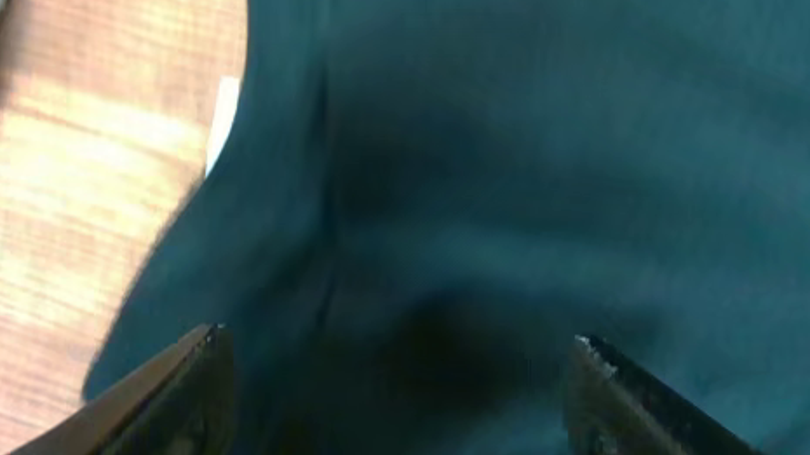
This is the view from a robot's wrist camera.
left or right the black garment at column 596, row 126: right
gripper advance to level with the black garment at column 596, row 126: 0.08 m
